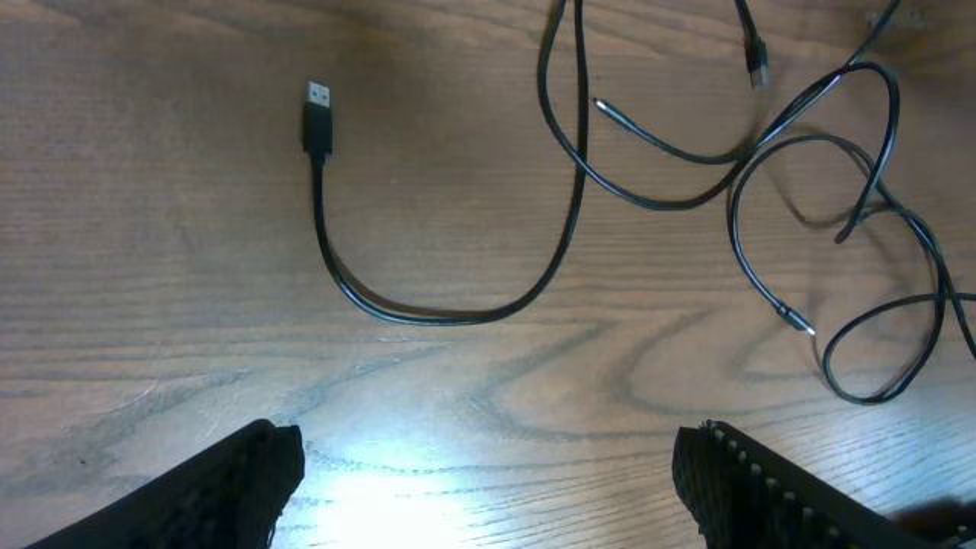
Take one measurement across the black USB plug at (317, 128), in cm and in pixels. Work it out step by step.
Real size: about 4.4 cm
Edge pixels: (317, 84), (317, 162)
Size in the image = 162 - 84 = 78 px
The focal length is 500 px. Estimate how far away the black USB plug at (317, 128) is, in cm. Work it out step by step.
Distance from the camera = focal length * real size / size in the image = 500 * 4.4 / 78 = 28.2 cm
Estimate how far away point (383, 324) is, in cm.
28.3
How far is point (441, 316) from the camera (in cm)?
29.4
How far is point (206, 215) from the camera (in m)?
0.257
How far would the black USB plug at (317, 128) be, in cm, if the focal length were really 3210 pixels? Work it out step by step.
Distance from the camera = focal length * real size / size in the image = 3210 * 4.4 / 78 = 181.1 cm
